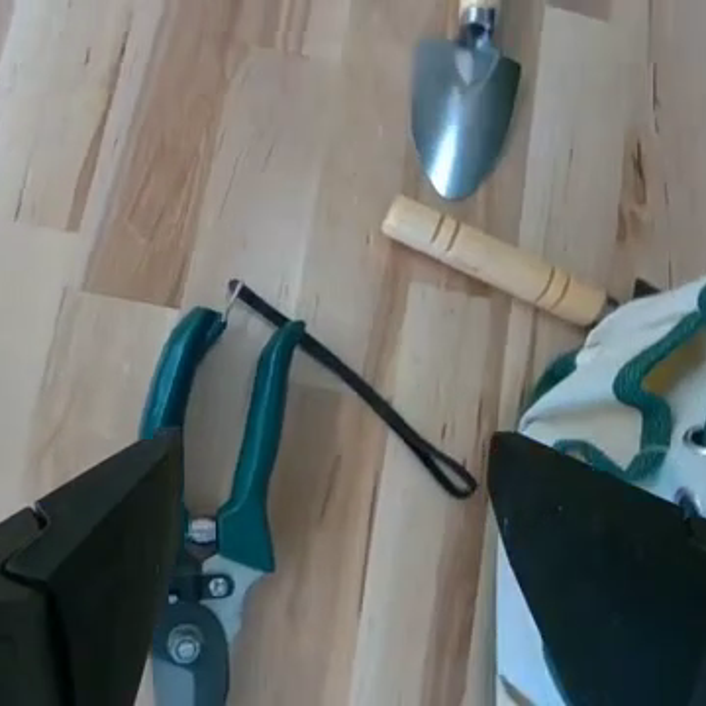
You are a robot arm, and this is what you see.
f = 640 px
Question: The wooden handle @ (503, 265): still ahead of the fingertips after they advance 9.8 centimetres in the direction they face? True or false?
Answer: true

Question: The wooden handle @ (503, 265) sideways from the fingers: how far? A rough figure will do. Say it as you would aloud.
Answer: right by eight centimetres

